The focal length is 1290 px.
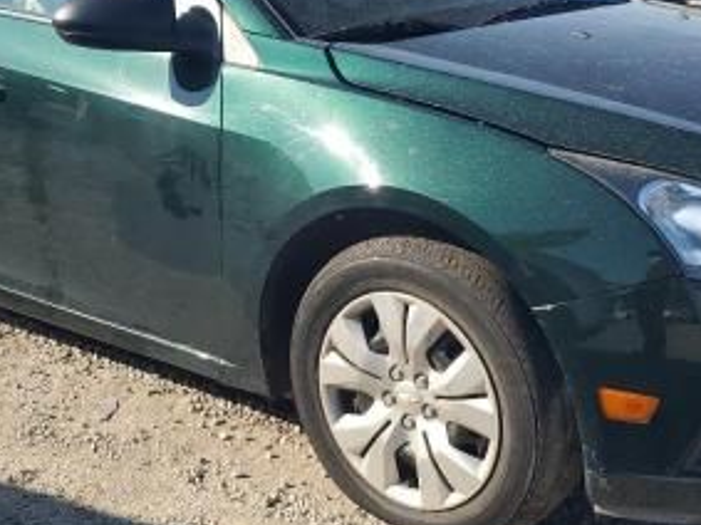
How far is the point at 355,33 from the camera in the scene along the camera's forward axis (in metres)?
3.39

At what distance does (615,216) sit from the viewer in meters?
2.78

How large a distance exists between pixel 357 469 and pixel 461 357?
467 mm

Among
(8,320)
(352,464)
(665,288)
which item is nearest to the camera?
(665,288)

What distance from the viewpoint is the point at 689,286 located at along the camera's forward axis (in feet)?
8.94

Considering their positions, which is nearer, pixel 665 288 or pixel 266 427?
pixel 665 288

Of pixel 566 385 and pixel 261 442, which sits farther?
pixel 261 442

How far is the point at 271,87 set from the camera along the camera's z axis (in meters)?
3.25

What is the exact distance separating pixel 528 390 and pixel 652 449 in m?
0.30

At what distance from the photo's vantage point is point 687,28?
385 cm

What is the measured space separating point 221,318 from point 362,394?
1.56 ft

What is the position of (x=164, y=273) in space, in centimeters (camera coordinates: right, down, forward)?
(-51, 3, 352)

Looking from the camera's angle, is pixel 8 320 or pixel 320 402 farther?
pixel 8 320

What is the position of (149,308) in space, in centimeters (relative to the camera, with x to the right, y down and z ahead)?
(-56, 13, 361)

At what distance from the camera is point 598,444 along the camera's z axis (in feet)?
9.46

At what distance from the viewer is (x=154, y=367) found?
4.23 metres

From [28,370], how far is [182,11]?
1427 mm

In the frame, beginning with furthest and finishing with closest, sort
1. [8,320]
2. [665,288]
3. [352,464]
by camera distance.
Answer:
[8,320] → [352,464] → [665,288]

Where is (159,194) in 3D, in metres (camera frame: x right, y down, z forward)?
(-0.51, -0.18, 3.45)

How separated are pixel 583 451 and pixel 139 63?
1.57 meters

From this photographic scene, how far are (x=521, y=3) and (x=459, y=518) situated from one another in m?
1.62

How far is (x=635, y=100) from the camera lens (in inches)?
119

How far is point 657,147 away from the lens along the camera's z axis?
283 centimetres
